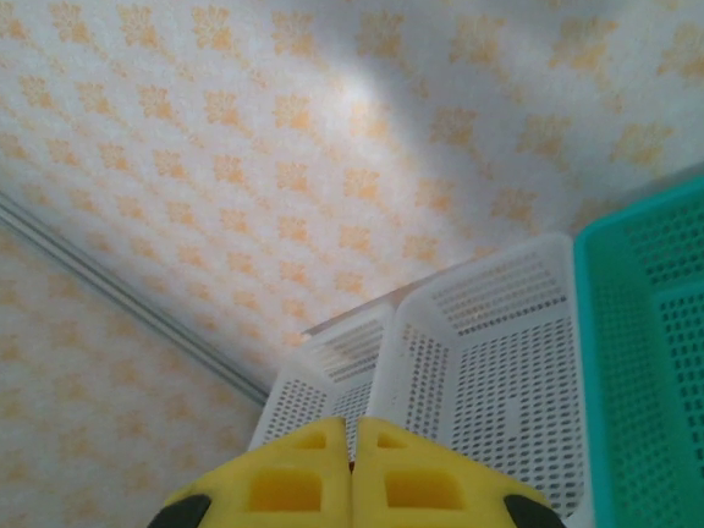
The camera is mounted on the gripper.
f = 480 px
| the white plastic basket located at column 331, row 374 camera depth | 0.85 m |
